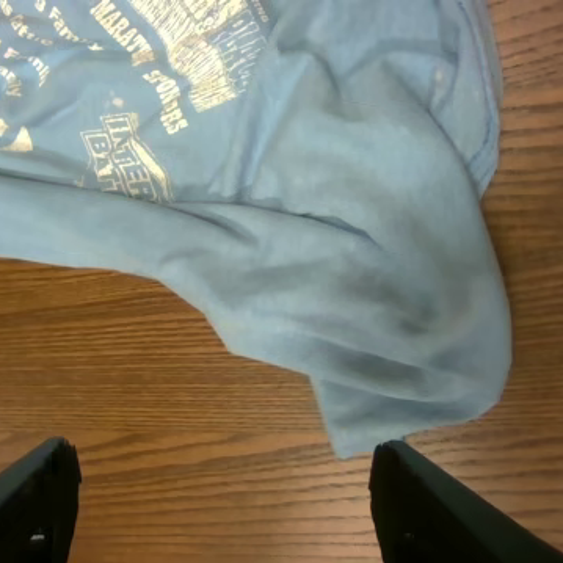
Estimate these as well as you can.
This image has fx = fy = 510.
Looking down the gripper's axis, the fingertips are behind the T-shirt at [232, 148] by 20 centimetres.
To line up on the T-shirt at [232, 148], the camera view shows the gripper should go up.
